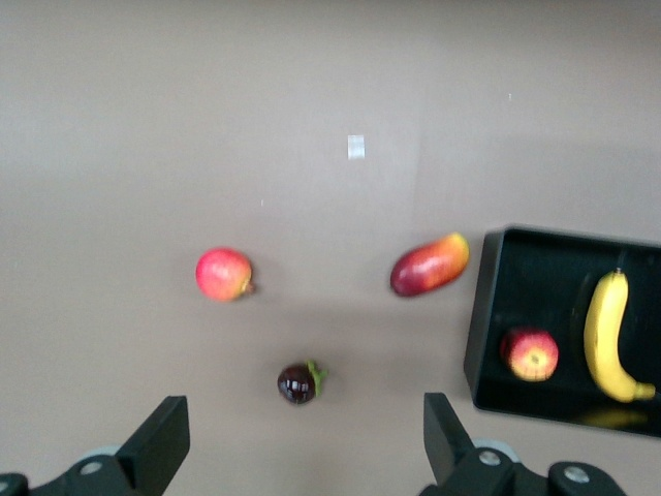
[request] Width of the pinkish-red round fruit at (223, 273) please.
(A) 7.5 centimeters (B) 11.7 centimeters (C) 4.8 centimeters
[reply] A
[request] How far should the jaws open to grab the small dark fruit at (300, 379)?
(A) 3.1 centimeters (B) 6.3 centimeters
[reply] B
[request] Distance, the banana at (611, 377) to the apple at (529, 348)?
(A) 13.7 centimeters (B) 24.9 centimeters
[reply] A
